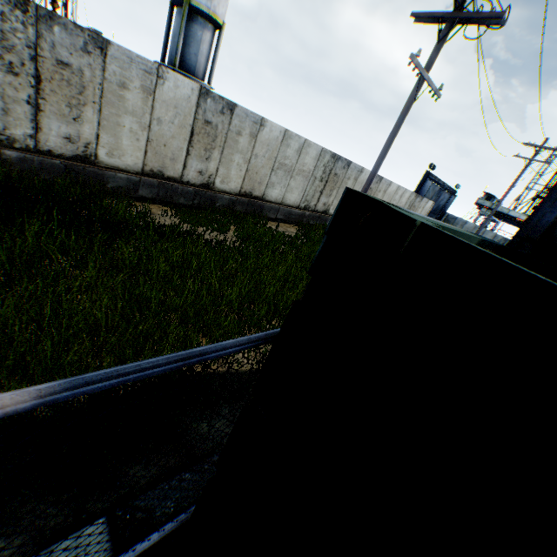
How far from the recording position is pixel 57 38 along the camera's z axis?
238 inches

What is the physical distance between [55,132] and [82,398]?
6.98 meters

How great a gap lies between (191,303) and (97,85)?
20.4ft

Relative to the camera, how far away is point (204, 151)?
938cm

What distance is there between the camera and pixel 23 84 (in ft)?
20.0

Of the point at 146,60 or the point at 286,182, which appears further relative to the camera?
the point at 286,182

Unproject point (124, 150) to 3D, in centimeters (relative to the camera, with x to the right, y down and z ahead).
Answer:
(-440, -364, 794)

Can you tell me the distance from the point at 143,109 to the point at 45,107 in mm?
2178

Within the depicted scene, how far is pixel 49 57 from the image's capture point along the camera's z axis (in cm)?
612

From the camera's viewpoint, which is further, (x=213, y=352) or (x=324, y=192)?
(x=324, y=192)

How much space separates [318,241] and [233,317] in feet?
27.9

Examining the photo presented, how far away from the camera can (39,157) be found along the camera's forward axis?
22.6 feet

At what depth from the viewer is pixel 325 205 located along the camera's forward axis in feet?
49.1

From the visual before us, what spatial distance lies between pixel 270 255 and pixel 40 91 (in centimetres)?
653

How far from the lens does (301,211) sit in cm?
1398

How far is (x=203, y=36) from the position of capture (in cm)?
2231

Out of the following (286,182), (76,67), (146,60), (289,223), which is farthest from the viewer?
(289,223)

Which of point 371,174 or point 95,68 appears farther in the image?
point 371,174

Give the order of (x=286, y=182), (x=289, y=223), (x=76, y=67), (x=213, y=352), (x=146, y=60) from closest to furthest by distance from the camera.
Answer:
(x=213, y=352)
(x=76, y=67)
(x=146, y=60)
(x=286, y=182)
(x=289, y=223)

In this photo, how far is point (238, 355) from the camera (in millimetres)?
4672

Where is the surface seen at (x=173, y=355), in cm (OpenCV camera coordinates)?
(-42, 31, 112)

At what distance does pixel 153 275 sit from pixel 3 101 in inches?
212

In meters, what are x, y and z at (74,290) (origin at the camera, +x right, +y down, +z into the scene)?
(-2.99, 0.17, 4.08)
